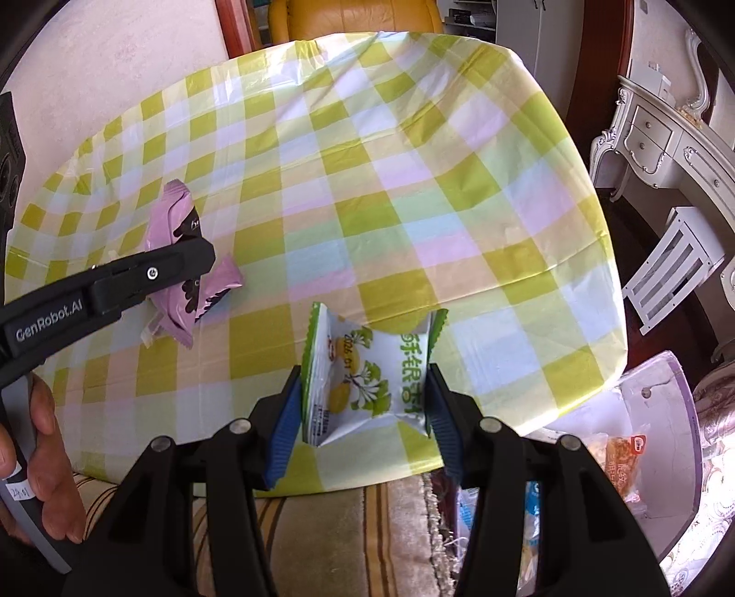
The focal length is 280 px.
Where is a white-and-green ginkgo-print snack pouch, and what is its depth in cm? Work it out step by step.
Position in the image: (363, 378)
Edges: (301, 373), (424, 380)
Span in pixels = sqrt((424 - 301)^2 + (380 - 373)^2) = 123 px
Physical span: about 4.8 cm
Distance = focal length * physical span / span in pixels = 280 * 4.8 / 123 = 10.9 cm
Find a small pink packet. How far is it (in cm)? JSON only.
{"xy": [174, 218], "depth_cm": 10.5}
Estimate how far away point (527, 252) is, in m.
0.227
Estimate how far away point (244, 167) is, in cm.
35.5
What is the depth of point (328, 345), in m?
0.113
